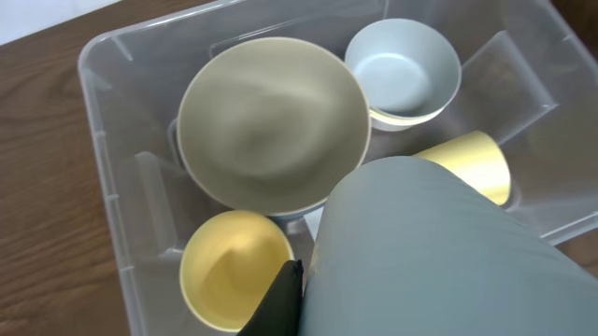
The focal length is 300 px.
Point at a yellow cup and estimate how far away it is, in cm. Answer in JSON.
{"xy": [237, 250], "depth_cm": 22.4}
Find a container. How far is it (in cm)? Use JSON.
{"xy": [526, 99], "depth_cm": 31.1}
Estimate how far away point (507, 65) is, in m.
0.315
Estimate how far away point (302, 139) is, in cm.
34.0
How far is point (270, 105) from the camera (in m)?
0.335
